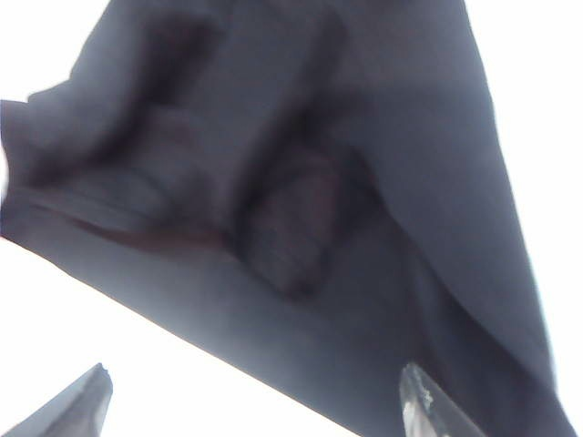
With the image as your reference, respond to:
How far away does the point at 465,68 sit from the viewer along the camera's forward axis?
19.3 cm

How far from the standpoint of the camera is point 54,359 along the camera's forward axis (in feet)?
1.194

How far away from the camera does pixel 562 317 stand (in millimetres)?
164

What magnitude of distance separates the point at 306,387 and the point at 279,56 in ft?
0.600

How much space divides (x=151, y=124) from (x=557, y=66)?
0.233m

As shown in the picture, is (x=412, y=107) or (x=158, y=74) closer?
(x=412, y=107)

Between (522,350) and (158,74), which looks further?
(158,74)

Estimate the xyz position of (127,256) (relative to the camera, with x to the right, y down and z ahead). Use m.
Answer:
(-0.115, 0.027, 0.283)

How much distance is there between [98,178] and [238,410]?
18.5 cm

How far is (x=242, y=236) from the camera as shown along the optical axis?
0.255 m

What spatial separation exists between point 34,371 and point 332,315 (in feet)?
1.033

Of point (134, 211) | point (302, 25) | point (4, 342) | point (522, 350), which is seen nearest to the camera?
point (522, 350)

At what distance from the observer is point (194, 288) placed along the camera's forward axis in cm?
26.2

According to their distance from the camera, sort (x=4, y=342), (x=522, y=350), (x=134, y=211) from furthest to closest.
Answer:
(x=4, y=342)
(x=134, y=211)
(x=522, y=350)

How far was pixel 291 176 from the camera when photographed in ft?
0.798

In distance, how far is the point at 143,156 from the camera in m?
0.286

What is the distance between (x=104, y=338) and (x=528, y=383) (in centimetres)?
29.2

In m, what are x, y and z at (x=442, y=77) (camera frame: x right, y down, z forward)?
(0.068, -0.066, 0.196)

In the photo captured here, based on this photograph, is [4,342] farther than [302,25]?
Yes

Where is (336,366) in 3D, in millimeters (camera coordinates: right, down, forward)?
(21, 78, 218)

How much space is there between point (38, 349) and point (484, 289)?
1.258ft

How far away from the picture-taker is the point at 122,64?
0.894ft

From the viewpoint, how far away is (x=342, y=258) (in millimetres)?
231
